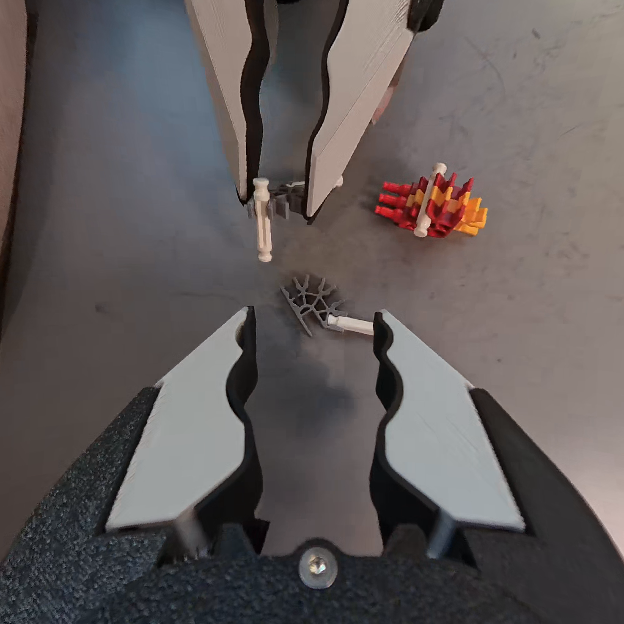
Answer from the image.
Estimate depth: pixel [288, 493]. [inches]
6.0 inches
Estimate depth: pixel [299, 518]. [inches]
5.9 inches
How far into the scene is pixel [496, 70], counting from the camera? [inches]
7.4 inches
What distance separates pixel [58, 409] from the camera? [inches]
6.5 inches
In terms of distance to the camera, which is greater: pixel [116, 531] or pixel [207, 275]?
pixel [207, 275]
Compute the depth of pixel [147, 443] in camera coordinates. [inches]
2.9 inches
